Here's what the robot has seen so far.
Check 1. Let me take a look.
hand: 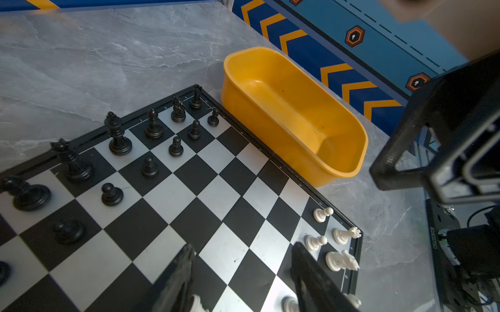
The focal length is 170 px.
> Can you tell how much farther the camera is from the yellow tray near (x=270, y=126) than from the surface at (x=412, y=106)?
0.12 meters
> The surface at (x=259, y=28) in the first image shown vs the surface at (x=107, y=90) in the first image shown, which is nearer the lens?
The surface at (x=107, y=90) in the first image shown
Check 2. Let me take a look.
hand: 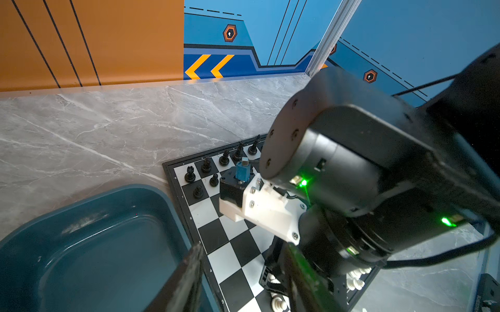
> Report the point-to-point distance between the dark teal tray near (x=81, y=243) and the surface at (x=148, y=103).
0.28 meters
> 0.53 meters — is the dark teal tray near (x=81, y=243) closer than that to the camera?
Yes
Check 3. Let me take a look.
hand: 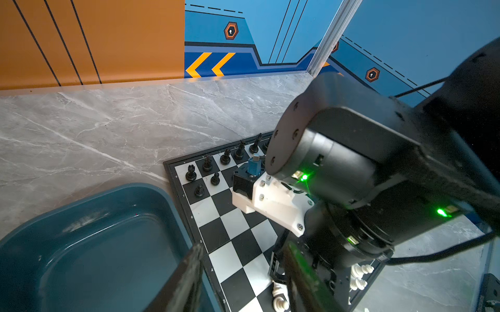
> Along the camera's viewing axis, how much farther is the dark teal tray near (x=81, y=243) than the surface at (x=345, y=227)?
0.08 meters
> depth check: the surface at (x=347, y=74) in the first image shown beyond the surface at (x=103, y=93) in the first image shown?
Yes
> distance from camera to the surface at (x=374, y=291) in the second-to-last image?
0.30 meters
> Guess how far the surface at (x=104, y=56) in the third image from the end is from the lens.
0.27 meters
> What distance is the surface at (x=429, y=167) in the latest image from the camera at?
0.08 meters
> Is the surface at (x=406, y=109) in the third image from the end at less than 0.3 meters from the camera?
Yes
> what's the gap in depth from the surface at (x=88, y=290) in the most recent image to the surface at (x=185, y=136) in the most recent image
0.17 meters
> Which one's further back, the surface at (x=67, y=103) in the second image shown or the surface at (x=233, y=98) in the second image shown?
The surface at (x=233, y=98) in the second image shown
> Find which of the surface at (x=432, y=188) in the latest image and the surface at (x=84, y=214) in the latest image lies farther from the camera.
The surface at (x=84, y=214) in the latest image
